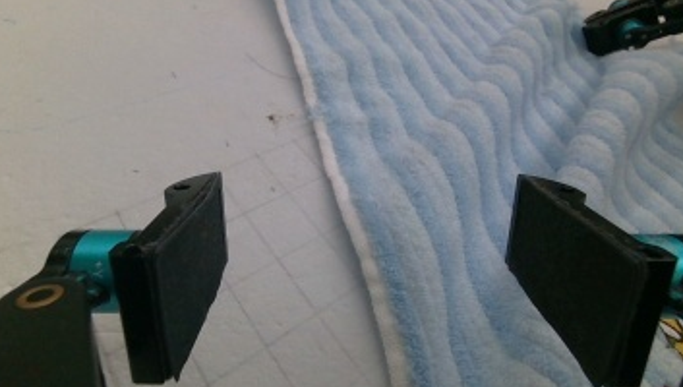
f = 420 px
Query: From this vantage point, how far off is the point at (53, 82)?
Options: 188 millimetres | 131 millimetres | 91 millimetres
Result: 188 millimetres
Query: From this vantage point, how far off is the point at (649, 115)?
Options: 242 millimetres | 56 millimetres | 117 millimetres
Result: 242 millimetres
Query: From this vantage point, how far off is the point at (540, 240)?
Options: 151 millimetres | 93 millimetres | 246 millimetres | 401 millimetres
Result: 93 millimetres
